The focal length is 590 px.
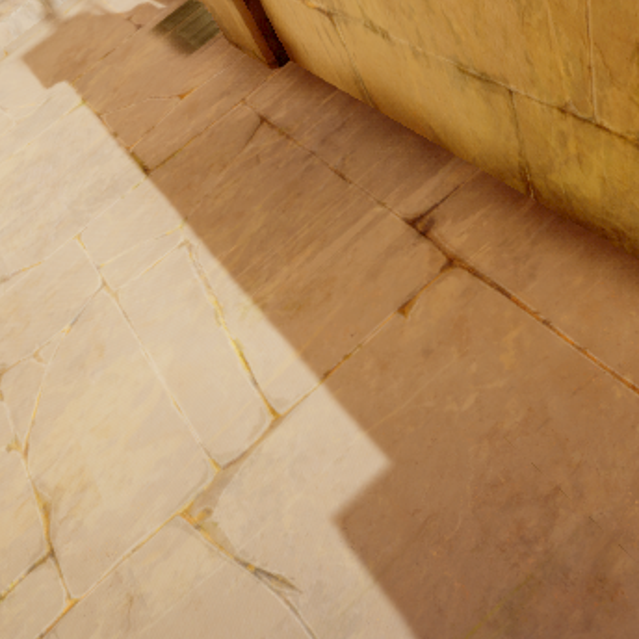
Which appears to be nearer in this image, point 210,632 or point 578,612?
point 578,612

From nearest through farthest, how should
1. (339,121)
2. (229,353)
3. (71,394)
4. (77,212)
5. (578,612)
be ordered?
(578,612) < (229,353) < (71,394) < (339,121) < (77,212)

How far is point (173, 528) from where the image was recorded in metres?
1.85

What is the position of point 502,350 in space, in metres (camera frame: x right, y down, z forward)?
(0.53, 0.09, 1.70)

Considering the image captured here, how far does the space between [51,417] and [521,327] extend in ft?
5.67

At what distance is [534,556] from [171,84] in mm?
2924

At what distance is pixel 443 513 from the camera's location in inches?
60.9

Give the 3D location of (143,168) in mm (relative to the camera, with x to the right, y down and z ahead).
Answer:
(-850, -746, 2931)

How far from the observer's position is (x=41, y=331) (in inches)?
102

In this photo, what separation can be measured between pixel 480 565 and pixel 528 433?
35 centimetres

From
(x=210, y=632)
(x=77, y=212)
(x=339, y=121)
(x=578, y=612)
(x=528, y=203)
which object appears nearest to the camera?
(x=578, y=612)

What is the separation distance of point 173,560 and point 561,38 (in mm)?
1723

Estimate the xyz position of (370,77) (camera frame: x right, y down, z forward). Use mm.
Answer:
(204, -951, 2269)

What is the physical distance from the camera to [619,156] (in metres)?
1.40

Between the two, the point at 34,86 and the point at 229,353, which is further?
the point at 34,86

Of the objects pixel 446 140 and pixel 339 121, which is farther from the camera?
pixel 339 121

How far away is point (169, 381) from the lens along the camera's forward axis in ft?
7.08

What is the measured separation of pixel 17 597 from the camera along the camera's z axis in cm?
196

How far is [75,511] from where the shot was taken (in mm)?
2037

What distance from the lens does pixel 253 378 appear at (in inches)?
79.3

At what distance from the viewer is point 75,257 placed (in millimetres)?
2773

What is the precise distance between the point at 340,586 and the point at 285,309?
3.02ft

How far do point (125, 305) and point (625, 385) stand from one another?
1856 millimetres
